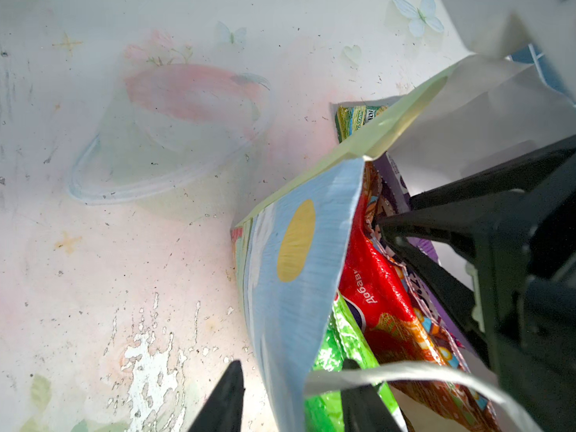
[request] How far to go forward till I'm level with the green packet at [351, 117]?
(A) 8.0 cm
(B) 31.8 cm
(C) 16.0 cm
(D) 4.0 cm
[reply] B
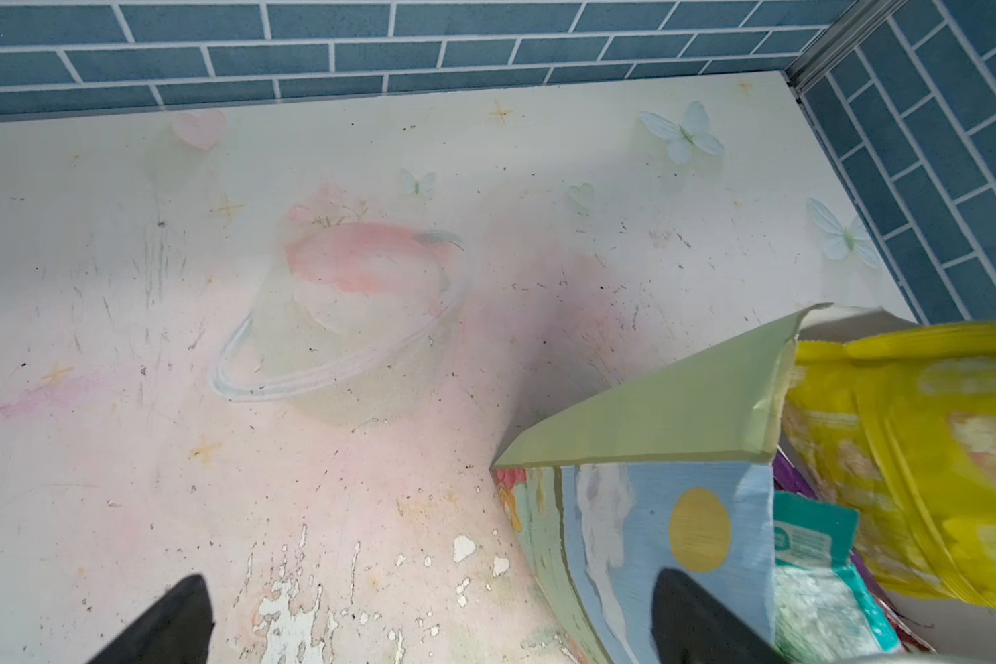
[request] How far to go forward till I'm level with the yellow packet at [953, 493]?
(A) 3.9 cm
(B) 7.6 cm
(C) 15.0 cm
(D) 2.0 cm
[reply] B
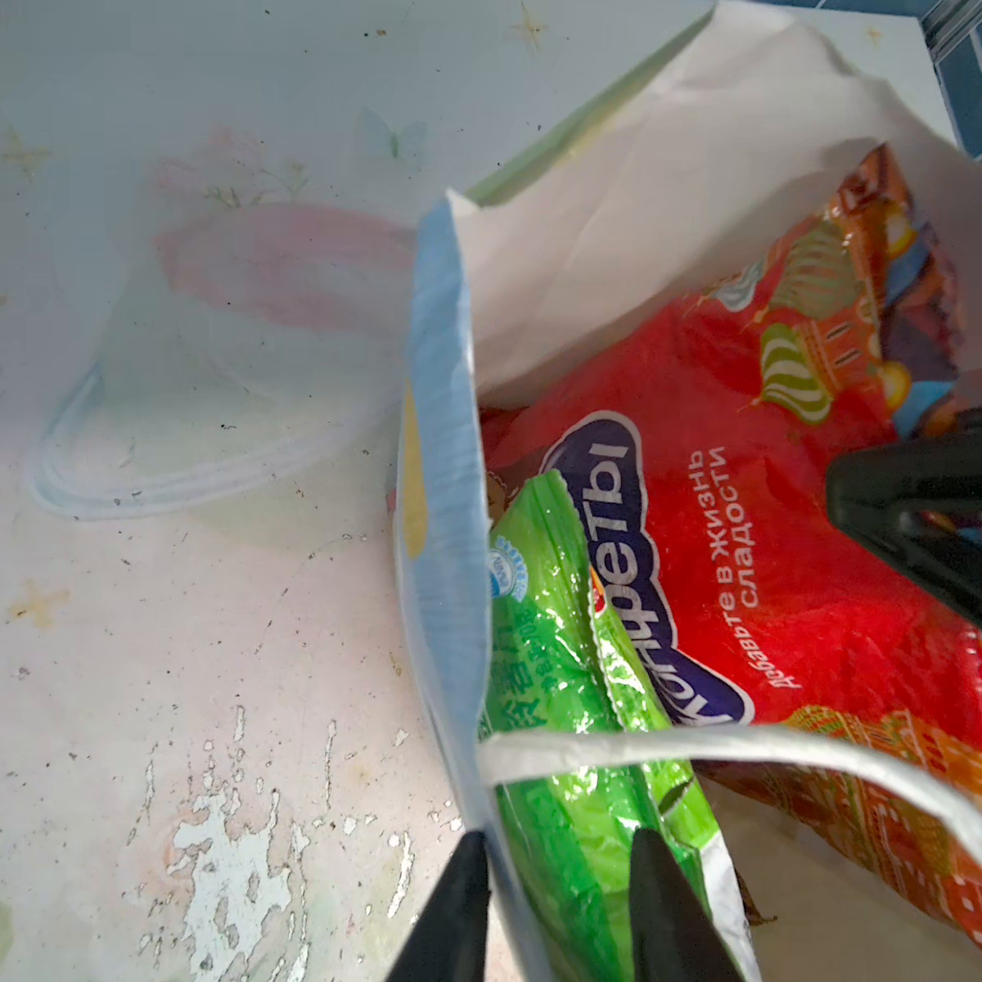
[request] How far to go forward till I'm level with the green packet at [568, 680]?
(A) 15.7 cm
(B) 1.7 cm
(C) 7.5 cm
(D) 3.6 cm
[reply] D
